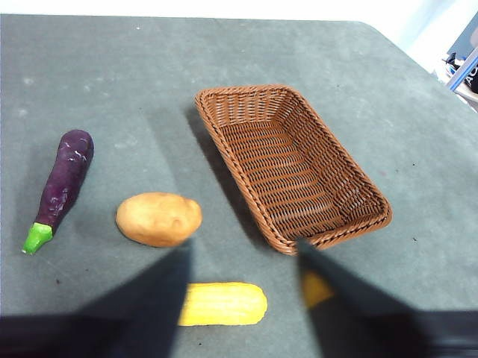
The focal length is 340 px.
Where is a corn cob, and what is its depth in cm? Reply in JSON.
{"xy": [222, 303], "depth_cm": 33.7}
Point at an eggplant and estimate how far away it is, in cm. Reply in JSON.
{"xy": [62, 185], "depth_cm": 38.0}
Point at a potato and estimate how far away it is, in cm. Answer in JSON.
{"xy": [158, 218], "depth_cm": 36.1}
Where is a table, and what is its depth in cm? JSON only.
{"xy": [112, 74], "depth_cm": 57.6}
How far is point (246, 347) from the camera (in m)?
0.356
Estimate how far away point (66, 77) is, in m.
0.540
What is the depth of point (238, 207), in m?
0.471
